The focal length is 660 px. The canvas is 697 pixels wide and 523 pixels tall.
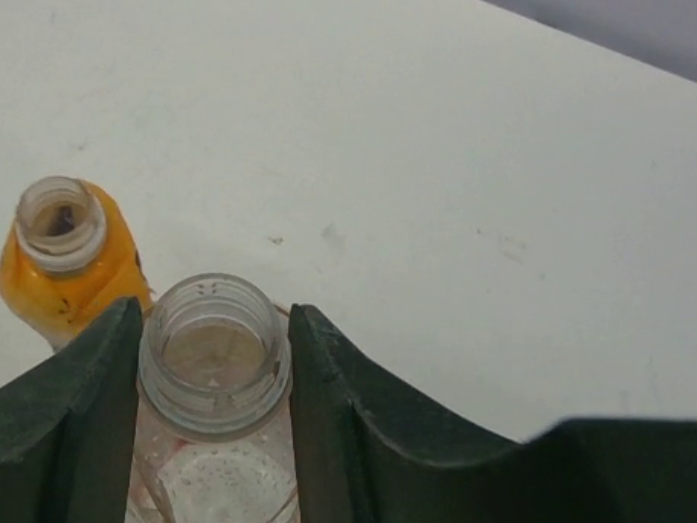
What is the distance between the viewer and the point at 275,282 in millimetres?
440

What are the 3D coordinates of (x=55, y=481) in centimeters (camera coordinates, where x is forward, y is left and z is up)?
(6.6, 3.1, -2.3)

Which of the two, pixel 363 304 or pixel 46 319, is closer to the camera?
pixel 46 319

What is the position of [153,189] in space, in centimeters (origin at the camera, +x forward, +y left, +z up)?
(45.3, 13.8, 5.1)

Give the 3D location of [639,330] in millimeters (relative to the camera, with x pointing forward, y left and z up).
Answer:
(466, -183, -43)

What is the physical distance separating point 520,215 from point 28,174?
351 mm

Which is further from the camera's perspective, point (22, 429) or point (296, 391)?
point (296, 391)

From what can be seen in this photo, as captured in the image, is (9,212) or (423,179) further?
(423,179)

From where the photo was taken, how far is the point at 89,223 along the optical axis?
215 millimetres

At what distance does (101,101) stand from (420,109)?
24.3 cm

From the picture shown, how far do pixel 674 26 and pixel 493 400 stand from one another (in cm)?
32.3

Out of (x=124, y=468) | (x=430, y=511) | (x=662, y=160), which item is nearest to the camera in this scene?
(x=430, y=511)

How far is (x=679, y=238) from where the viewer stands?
500 mm

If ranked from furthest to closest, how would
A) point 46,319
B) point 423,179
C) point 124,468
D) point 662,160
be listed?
point 662,160 > point 423,179 > point 46,319 > point 124,468

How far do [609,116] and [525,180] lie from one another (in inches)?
3.67

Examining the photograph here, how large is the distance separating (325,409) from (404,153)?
41.7 centimetres

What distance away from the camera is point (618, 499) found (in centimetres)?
3.5

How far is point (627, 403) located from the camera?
17.50 inches

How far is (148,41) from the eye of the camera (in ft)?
1.661

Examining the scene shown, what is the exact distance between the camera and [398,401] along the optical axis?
9.3 cm

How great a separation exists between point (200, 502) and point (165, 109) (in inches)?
15.69

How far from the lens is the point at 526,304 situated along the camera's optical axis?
46.1 cm

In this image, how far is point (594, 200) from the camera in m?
0.502
